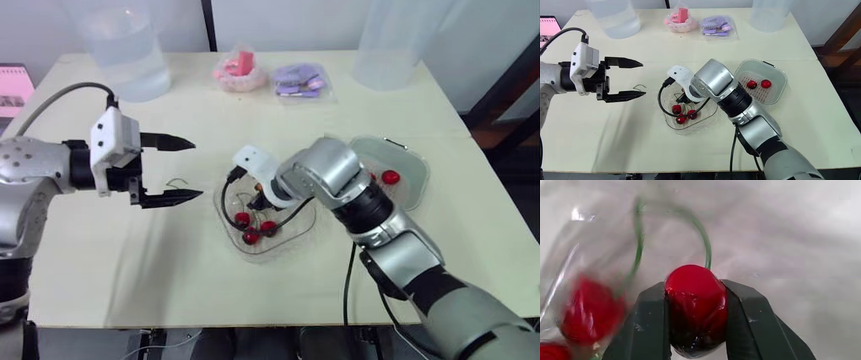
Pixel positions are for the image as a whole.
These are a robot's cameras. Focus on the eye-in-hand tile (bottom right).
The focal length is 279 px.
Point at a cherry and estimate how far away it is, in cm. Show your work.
Pixel: (695, 313)
Endpoints: (693, 265), (703, 355)
Apparent size = √((703 - 693)² + (355 - 265)²) = 91 px
True size ≈ 2.9 cm
Depth = focal length × true size / apparent size = 279 × 2.9 / 91 = 8.9 cm
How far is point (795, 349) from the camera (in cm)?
6.4
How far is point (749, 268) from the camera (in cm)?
12.4
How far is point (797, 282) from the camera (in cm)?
12.1
